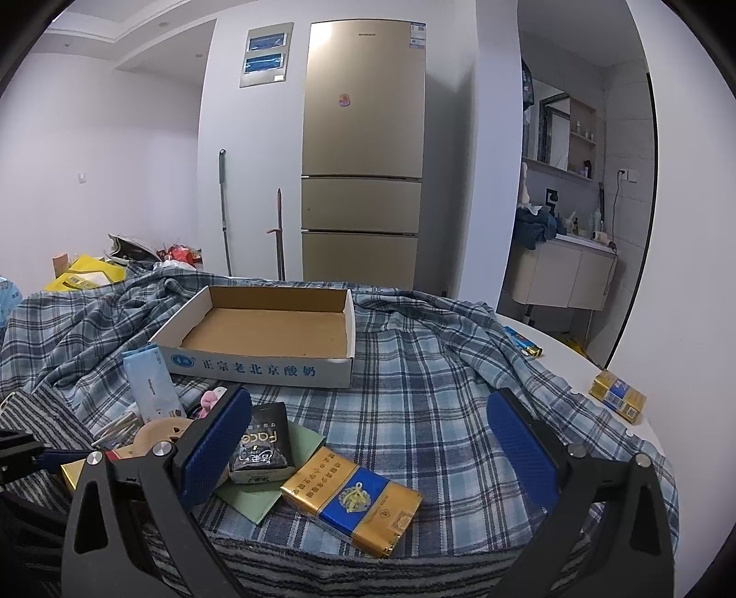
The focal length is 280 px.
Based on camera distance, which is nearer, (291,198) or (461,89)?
(461,89)

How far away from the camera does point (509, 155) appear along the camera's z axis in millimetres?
1072

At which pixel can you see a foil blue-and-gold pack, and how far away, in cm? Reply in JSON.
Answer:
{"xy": [352, 501], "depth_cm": 15.4}

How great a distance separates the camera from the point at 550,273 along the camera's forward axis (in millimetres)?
1283

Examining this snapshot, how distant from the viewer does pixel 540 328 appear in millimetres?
1880

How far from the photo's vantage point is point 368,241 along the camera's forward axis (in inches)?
48.45

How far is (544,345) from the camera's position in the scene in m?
0.387

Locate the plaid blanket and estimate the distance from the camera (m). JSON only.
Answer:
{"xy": [413, 415], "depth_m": 0.258}

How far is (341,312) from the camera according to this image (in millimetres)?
445

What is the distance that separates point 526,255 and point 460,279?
0.388m

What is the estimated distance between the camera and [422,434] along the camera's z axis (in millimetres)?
235

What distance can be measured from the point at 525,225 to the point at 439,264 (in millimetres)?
640

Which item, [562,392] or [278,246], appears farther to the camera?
[278,246]

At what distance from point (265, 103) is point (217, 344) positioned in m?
1.745

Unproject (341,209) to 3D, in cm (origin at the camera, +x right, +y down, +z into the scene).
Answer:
(-11.0, -42.5, 117.8)

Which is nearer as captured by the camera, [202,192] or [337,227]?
[337,227]

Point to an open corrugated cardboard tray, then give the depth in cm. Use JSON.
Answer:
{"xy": [258, 365], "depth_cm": 26.6}

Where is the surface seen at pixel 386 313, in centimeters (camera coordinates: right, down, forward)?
(3.2, 1.0, 45.7)

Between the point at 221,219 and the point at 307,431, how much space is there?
188.0 centimetres

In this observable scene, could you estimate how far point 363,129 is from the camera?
102.3 centimetres
